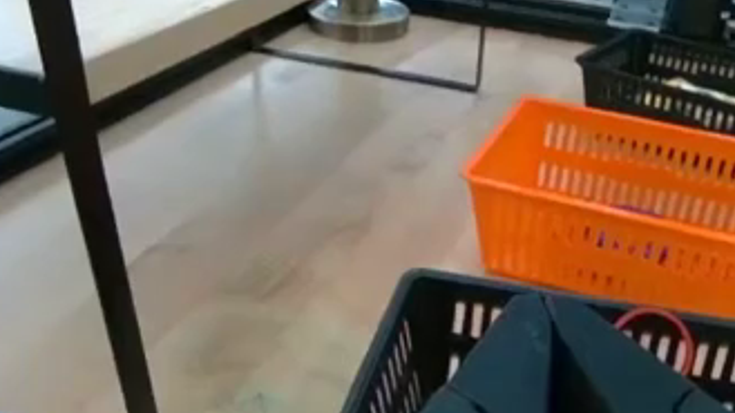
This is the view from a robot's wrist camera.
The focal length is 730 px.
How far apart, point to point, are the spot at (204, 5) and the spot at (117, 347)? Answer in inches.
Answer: 4.3
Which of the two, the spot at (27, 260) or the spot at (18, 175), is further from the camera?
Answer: spot at (18, 175)
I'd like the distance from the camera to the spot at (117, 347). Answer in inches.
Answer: 9.0
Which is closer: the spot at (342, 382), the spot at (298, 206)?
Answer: spot at (342, 382)
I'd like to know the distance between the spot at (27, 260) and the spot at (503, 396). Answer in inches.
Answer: 14.1
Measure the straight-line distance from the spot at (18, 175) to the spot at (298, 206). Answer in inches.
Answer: 6.6
